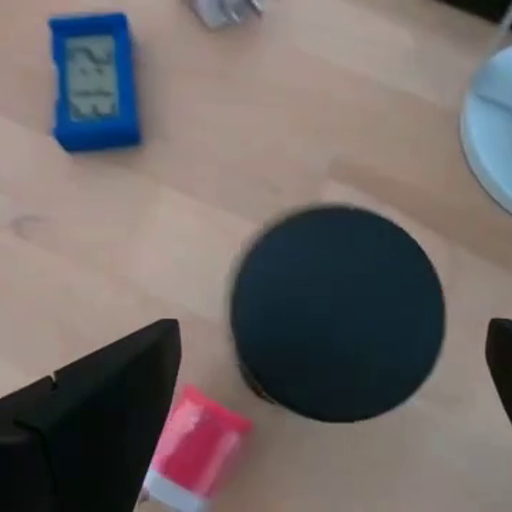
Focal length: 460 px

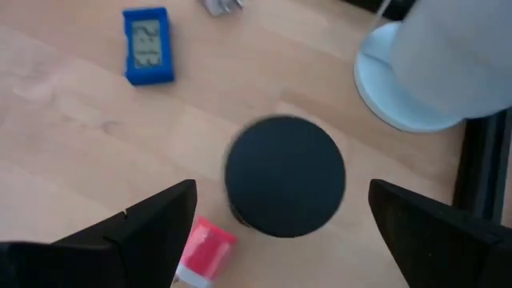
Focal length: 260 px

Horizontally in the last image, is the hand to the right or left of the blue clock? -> right
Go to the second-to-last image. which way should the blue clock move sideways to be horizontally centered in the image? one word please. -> right
